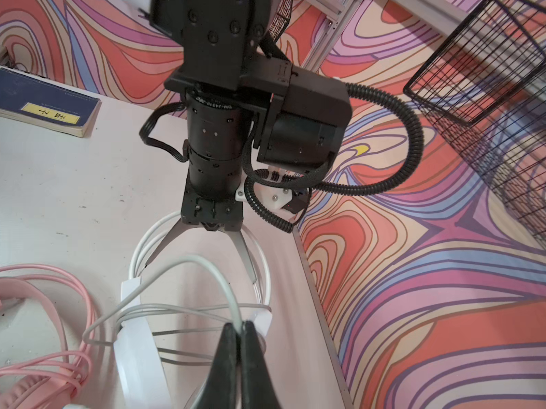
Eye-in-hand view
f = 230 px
### What's the camera's distance to the spot at pixel (109, 384)?
about 27.1 centimetres

### I want to know how far the spot at pixel (357, 372) is from the camera.
about 47.5 centimetres

### Say which is nearer to the lens: the spot at pixel (406, 79) or the spot at pixel (498, 253).
the spot at pixel (498, 253)

### How far back from the lens is the spot at pixel (182, 21)?
about 12.0 centimetres

### Depth of the spot at pixel (471, 45) from the viewer?
about 39.6 centimetres

### What's the z-distance of the spot at pixel (328, 232) from the camera?
about 58.4 centimetres

